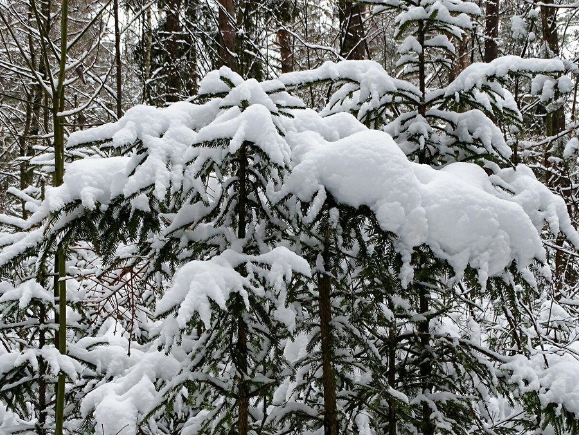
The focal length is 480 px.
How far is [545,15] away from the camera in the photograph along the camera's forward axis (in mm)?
5472

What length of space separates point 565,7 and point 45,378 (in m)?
4.90

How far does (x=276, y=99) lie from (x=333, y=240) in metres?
0.80

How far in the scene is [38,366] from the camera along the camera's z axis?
2.68 meters

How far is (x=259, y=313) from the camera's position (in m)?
2.11

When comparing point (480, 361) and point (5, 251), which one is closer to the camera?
point (5, 251)

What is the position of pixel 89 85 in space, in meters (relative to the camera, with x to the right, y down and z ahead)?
(-3.61, -2.38, 8.45)

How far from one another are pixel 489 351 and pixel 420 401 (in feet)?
1.76

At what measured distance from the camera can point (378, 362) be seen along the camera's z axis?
244 centimetres

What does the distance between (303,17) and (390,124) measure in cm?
612

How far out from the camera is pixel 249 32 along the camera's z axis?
6676 millimetres

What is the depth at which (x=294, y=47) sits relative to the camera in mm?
7832

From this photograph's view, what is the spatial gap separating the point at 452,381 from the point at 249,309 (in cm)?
159

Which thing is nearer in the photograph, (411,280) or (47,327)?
(411,280)

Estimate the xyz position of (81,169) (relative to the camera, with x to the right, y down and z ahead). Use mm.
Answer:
(-901, -208, 2029)

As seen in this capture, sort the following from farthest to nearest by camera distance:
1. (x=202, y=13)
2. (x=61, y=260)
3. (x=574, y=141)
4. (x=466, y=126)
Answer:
(x=202, y=13) > (x=574, y=141) > (x=466, y=126) > (x=61, y=260)

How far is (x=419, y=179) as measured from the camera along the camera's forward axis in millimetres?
2272

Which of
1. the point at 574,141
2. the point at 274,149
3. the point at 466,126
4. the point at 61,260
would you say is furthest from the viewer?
the point at 574,141

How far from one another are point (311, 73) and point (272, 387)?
173 centimetres

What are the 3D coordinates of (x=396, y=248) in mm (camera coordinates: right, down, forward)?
(466, 136, 2104)

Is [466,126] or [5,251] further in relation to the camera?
[466,126]

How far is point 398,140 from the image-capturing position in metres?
3.07

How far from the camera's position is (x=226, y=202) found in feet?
7.49
